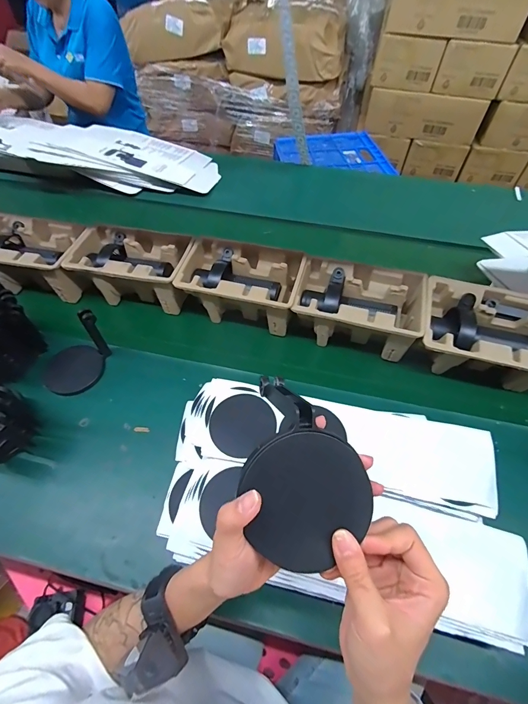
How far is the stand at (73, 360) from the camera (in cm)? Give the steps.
Edges: (94, 314), (48, 389)
Actual span ≈ 14.7 cm
Span in pixels = √((94 - 48)² + (389 - 314)²) = 88 px
Focal length ≈ 330 px
Depth = focal length · actual span / span in pixels = 330 · 14.7 / 88 = 55.1 cm
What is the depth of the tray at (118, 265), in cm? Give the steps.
Edges: (62, 259), (175, 275)
Actual span ≈ 23.7 cm
Span in pixels = √((175 - 62)² + (275 - 259)²) = 114 px
Depth = focal length · actual span / span in pixels = 330 · 23.7 / 114 = 68.6 cm
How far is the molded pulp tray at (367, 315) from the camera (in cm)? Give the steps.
Edges: (293, 302), (425, 322)
Actual span ≈ 25.2 cm
Span in pixels = √((425 - 293)² + (322 - 302)²) = 134 px
Depth = focal length · actual span / span in pixels = 330 · 25.2 / 134 = 62.1 cm
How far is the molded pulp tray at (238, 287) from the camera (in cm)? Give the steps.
Edges: (178, 271), (295, 295)
Actual span ≈ 23.5 cm
Span in pixels = √((295 - 178)² + (295 - 271)²) = 119 px
Depth = focal length · actual span / span in pixels = 330 · 23.5 / 119 = 65.2 cm
